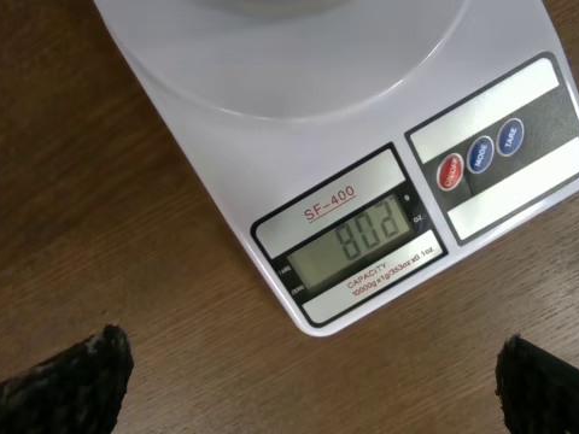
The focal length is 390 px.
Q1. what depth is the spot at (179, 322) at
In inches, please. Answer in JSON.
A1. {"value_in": 7.5}

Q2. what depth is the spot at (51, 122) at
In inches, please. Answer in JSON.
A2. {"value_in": 7.2}

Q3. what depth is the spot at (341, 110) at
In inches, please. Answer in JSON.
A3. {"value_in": 5.8}

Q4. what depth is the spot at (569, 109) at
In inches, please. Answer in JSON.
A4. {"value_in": 6.0}

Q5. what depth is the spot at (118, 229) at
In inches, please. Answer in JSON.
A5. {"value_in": 7.4}

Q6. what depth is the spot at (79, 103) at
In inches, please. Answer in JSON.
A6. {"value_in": 7.1}

